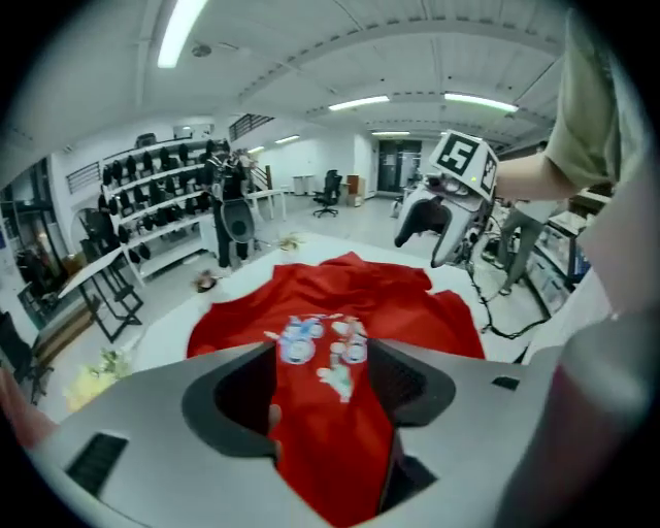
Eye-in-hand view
<question>Tell me the distance from the camera to pixel x=329, y=367. (Unit: centimetres)</question>
<answer>17.7</answer>
<question>Does pixel x=325, y=215 appear closer to the camera than pixel x=186, y=273 in this picture?</question>
<answer>no</answer>
<question>What distance separates pixel x=430, y=215 from the camera? (Unit: centimetres)</question>
<answer>23.5</answer>
<question>Find the real distance, not the image one, between pixel x=430, y=215 and pixel x=195, y=310. (Unit: centimetres)</question>
<answer>50.3</answer>
<question>I need to know: is pixel x=261, y=332 over 40cm from the camera?</question>
<answer>no</answer>
<question>From where the camera stands, is pixel x=288, y=262 or pixel x=195, y=310 closer?</question>
<answer>pixel x=195, y=310</answer>
<question>Estimate the real-world distance between pixel x=186, y=273 and pixel x=261, y=332. (Unit: centimetres)</question>
<answer>245.9</answer>
<question>Can you estimate how far pixel x=325, y=215 is from pixel x=288, y=262? (Unit: centimetres)</question>
<answer>377.8</answer>
